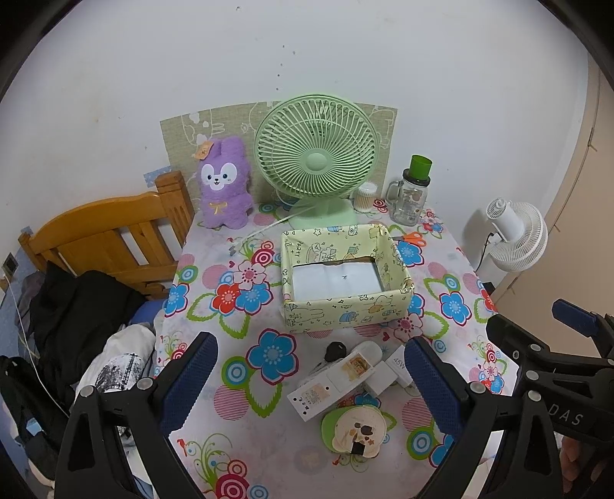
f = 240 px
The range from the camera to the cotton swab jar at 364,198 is 0.586 meters.
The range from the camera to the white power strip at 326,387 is 0.282 meters.
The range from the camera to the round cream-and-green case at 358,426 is 0.270 meters.
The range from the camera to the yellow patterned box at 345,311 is 0.338 meters.
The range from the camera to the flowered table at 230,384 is 0.323 meters.
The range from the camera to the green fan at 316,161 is 0.356 meters.
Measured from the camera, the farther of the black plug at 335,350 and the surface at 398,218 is the surface at 398,218.
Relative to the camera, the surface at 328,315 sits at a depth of 0.344 meters.
